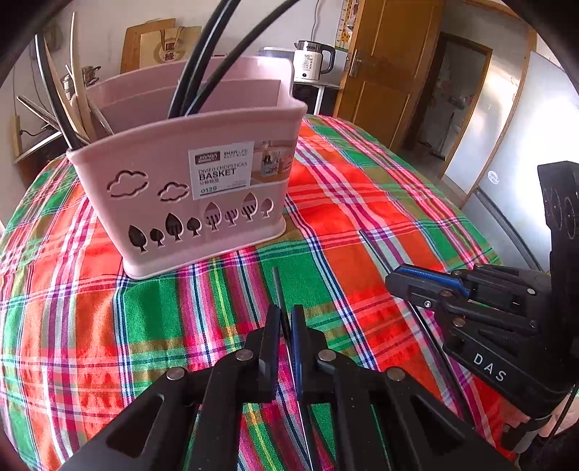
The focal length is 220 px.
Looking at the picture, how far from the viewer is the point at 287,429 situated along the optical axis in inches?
3.91

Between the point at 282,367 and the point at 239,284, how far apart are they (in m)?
0.064

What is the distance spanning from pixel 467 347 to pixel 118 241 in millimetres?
213

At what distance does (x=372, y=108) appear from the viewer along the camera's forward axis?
1143 mm

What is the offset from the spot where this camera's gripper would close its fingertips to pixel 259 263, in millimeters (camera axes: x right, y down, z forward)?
(-21, -27, 38)

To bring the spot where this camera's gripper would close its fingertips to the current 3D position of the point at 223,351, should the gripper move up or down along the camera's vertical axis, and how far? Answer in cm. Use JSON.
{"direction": "down", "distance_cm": 2.5}

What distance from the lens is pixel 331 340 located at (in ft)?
0.459

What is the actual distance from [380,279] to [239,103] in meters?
0.177

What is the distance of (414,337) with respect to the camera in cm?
14.5

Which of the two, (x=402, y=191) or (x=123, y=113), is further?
(x=402, y=191)

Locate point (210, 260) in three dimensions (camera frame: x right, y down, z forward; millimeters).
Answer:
(-59, 5, 165)

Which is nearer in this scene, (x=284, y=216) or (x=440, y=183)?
(x=284, y=216)

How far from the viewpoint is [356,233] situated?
0.205 meters

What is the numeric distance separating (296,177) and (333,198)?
52 mm

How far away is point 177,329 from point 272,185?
0.117 meters

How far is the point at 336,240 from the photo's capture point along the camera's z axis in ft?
0.639

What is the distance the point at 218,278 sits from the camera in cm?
15.4

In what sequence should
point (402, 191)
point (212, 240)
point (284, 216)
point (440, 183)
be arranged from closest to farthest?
point (212, 240) < point (284, 216) < point (402, 191) < point (440, 183)

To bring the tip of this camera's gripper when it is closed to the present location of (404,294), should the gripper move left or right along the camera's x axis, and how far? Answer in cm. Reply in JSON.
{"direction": "right", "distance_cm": 8.1}

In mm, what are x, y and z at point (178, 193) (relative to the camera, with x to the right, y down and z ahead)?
(-65, -36, 119)

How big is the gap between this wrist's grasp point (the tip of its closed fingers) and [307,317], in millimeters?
24

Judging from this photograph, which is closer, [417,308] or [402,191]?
[417,308]

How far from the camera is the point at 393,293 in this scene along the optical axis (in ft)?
0.474

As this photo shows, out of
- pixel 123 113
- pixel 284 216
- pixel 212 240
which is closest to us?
pixel 123 113

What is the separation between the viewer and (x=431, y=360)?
0.133m

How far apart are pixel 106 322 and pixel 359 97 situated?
4.785 ft

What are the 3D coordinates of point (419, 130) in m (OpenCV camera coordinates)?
(1.950, -1.805, 2.460)
